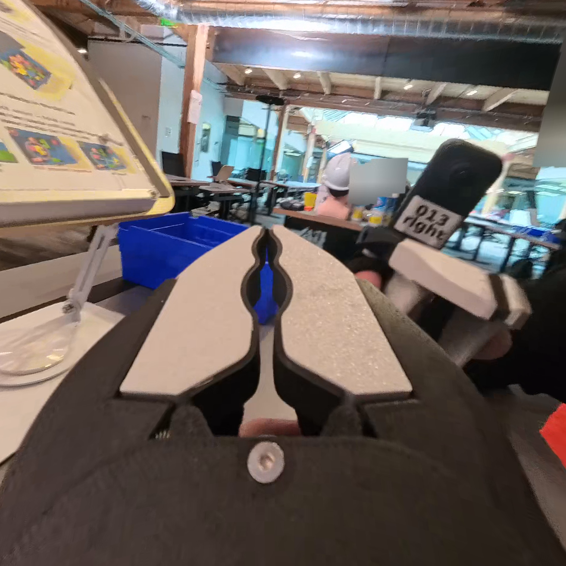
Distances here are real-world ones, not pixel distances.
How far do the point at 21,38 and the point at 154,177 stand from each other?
0.184 metres

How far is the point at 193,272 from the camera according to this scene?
0.096 m

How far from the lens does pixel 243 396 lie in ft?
0.251

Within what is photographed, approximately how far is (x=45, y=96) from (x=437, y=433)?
39.9cm

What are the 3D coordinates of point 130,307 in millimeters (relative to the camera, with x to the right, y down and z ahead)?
(-224, 31, 431)

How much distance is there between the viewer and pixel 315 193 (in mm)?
2145

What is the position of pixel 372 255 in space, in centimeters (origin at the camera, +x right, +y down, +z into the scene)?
(5.6, -2.0, 19.4)

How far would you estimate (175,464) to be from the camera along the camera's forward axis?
5.1 cm

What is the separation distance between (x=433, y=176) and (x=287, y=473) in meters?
0.229

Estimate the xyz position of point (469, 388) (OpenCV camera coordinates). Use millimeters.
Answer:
(39, 22, 69)

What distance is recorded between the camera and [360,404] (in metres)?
0.066

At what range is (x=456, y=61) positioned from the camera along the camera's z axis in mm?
3406

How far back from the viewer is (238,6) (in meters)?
3.208

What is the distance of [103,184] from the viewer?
0.282m

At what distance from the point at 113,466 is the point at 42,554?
11 millimetres

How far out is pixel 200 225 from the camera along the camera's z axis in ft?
2.136

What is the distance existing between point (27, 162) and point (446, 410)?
12.35 inches
